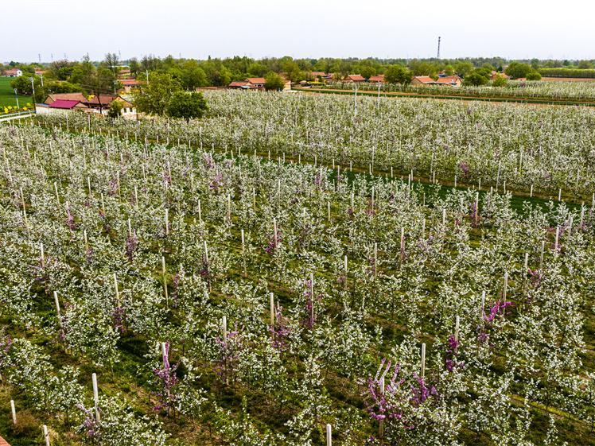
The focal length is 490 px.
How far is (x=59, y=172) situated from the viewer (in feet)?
140

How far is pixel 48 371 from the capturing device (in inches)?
712

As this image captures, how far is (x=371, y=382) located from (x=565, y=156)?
3768 centimetres

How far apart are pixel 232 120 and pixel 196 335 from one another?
57.5 m

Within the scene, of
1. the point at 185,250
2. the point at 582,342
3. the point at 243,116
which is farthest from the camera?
the point at 243,116

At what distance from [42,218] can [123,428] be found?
20294 millimetres

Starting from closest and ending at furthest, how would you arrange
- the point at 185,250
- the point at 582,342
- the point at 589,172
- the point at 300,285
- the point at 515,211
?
the point at 582,342 < the point at 300,285 < the point at 185,250 < the point at 515,211 < the point at 589,172

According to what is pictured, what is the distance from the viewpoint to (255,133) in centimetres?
5612

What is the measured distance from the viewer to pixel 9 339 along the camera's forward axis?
18400 mm

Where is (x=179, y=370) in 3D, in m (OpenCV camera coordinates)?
(-4.48, 5.63, 18.72)

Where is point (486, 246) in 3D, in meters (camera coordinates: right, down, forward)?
(10.21, 1.25, 25.96)

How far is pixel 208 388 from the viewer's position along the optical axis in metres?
17.7

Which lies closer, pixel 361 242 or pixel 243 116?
pixel 361 242

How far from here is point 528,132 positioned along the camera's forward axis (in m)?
57.1

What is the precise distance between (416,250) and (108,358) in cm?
1506

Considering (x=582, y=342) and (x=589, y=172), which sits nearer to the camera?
(x=582, y=342)

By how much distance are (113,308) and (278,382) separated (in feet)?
25.9

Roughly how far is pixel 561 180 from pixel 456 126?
89.6 ft

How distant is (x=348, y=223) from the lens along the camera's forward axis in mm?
30699

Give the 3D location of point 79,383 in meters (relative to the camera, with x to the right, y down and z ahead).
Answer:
(-7.85, 5.81, 17.91)

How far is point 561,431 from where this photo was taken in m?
15.2

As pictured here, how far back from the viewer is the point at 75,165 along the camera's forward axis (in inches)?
1643

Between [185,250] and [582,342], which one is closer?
[582,342]
